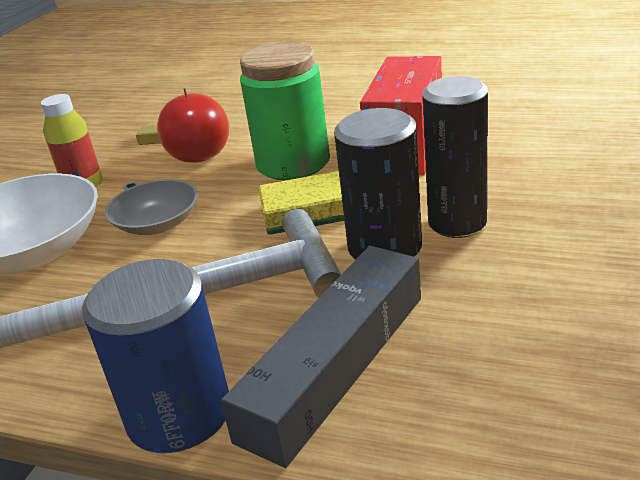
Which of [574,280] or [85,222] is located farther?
[85,222]

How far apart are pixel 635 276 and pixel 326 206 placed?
273 millimetres

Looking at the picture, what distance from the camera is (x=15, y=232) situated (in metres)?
0.752

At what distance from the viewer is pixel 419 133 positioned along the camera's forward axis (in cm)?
73.5

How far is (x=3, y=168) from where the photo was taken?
2.950 feet

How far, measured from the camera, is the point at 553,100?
87.7 cm

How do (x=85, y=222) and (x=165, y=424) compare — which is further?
(x=85, y=222)

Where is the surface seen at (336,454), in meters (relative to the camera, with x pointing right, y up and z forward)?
(0.010, -0.136, 0.469)

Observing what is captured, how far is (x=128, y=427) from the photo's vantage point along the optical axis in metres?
0.482

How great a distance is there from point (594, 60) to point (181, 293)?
0.735 metres

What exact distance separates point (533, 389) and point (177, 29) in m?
1.029

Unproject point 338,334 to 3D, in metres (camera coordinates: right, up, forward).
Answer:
(0.013, -0.064, 0.502)

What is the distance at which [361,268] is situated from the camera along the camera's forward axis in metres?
0.564

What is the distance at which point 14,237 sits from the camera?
0.744 m

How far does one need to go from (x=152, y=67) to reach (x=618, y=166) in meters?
0.729

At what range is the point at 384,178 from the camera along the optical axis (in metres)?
0.581
